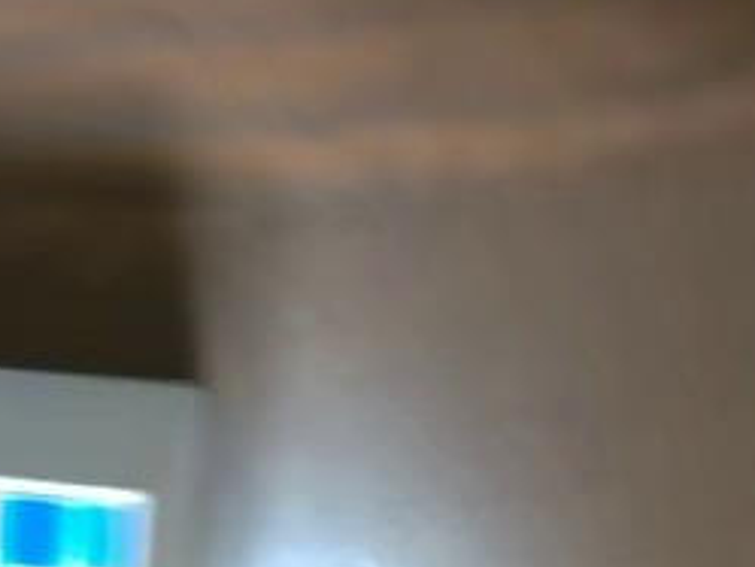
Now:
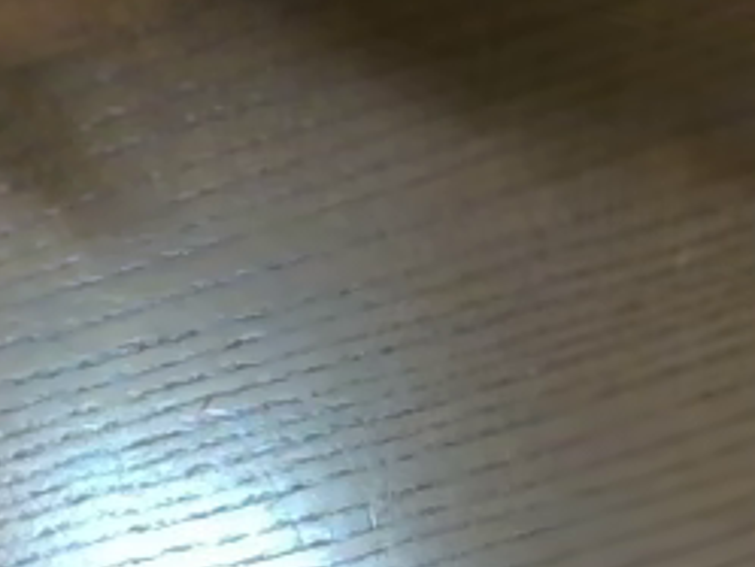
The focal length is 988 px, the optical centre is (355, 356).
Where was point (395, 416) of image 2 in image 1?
[668, 409]
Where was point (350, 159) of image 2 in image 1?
[665, 258]
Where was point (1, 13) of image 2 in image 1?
[495, 158]
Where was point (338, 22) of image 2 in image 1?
[670, 185]
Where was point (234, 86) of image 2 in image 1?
[610, 211]
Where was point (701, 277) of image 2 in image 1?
out of view
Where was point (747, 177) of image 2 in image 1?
out of view
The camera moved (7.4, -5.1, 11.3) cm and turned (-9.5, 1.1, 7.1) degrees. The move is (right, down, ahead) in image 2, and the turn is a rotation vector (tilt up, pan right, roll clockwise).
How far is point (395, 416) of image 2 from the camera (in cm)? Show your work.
In image 1: (668, 409)
Lens distortion: small
With the camera's turn undone = (668, 409) rotated by (9.5, -1.1, -7.1) degrees = (644, 207)
Parallax in x = 644 - 395 = 249 px
Pixels from centre = 644 - 355 = 289 px
Depth = (focal length * move right - pixels from centre * move ahead) / parallax = (988 * 7.4 - 289 * 11.3) / 249 = (7311.2 - 3265.7) / 249 = 4045.5 / 249 = 16.2 cm
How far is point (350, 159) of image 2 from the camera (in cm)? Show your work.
In image 1: (665, 258)
Lens distortion: small
With the camera's turn undone = (665, 258) rotated by (9.5, -1.1, -7.1) degrees = (629, 52)
Parallax in x = 629 - 350 = 279 px
Pixels from centre = 629 - 355 = 274 px
Depth = (focal length * move right - pixels from centre * move ahead) / parallax = (988 * 7.4 - 274 * 11.3) / 279 = (7311.2 - 3096.2) / 279 = 4215 / 279 = 15.1 cm
